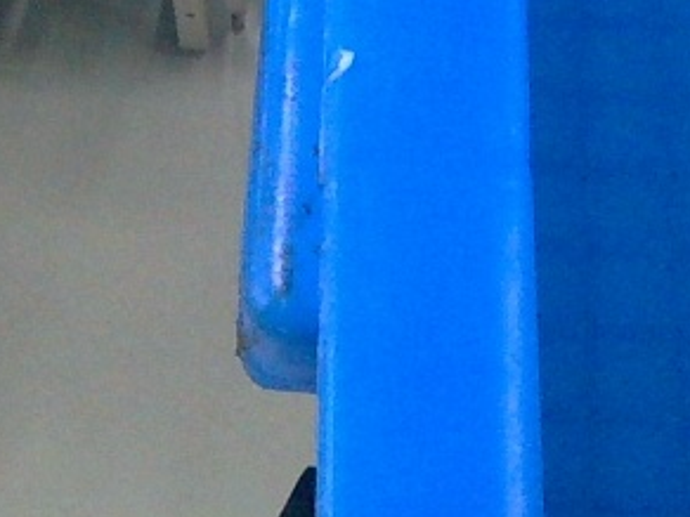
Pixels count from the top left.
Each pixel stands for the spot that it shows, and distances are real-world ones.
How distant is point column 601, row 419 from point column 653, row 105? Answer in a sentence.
My estimate is 8 cm.
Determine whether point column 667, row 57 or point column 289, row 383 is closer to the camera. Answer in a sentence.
That's point column 289, row 383.
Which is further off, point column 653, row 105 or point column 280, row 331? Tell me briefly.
Looks like point column 653, row 105.
